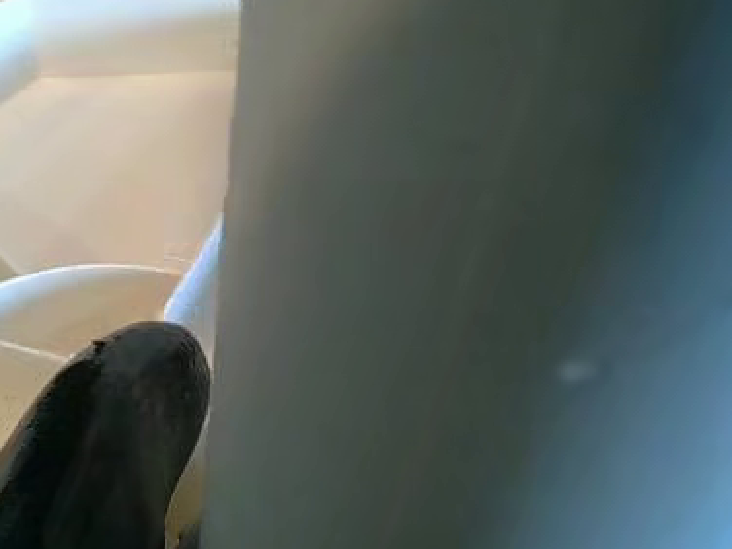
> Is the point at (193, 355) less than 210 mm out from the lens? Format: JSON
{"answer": true}
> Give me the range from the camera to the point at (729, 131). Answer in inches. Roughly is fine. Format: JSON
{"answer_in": 2}
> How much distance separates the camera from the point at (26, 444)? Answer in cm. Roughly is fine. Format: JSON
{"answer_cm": 7}
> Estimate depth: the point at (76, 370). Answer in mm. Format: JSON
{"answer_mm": 76}
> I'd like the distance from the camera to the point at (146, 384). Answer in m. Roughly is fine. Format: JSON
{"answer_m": 0.08}
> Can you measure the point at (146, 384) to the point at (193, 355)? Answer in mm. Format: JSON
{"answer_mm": 15}
